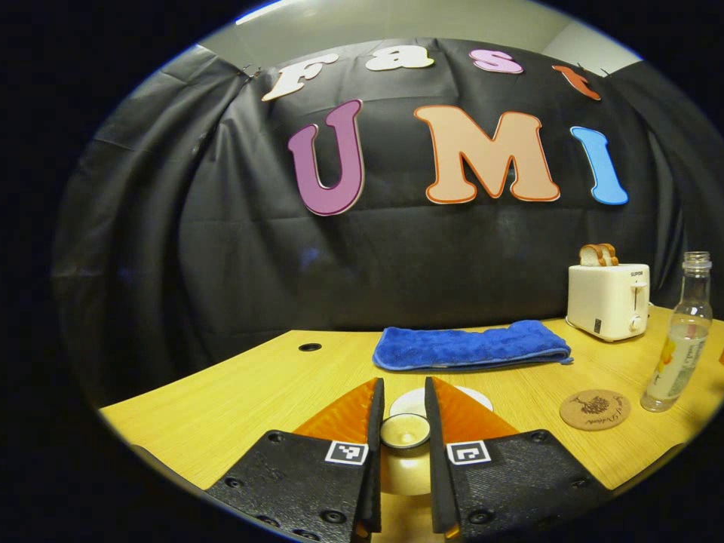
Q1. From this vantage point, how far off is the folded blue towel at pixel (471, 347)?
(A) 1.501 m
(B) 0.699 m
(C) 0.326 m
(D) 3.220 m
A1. C

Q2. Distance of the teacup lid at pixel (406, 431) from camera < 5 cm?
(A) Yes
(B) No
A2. B

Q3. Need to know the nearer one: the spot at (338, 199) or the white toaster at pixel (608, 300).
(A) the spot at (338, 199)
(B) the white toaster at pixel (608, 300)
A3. B

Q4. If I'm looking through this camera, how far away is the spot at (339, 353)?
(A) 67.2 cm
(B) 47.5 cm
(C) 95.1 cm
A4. B

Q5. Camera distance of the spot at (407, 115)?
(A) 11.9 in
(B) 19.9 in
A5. B

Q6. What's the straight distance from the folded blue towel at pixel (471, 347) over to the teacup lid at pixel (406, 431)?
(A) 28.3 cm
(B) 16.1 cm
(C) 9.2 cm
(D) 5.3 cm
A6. A

